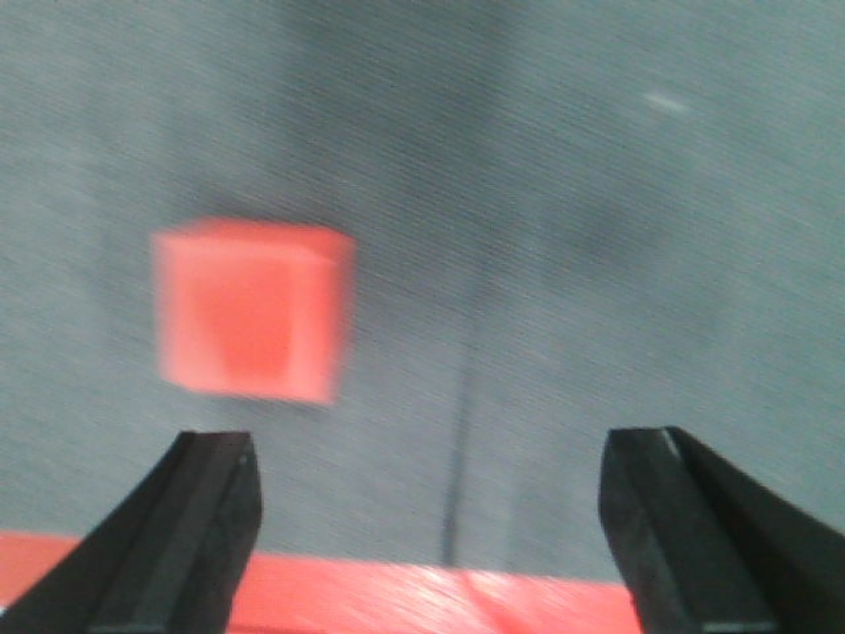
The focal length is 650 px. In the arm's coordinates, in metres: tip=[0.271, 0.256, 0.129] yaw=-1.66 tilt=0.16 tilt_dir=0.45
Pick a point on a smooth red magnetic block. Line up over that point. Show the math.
Smooth red magnetic block: at (254, 293)
Where the gripper would land: (436, 355)
Gap right in the picture ≈ -0.039 m
Gap up in the picture ≈ 0.024 m
Picture right, in the arm's axes = (cos(yaw), sin(yaw)) = (cos(-1.66), sin(-1.66)) = (-0.089, -0.996)
Picture up, in the arm's axes = (-sin(yaw), cos(yaw)) = (0.996, -0.089)
Move = gap right × picture right + gap up × picture up = -0.039 × (-0.089, -0.996) + 0.024 × (0.996, -0.089) = (0.027, 0.037) m
Goal = tip + move = (0.271, 0.256) + (0.027, 0.037) = (0.298, 0.293) m
Length of the move = √(0.027² + 0.037²) = 0.046 m
Lined up before moving (within 0.02 m)? 0.046 ≥ 0.02, so no
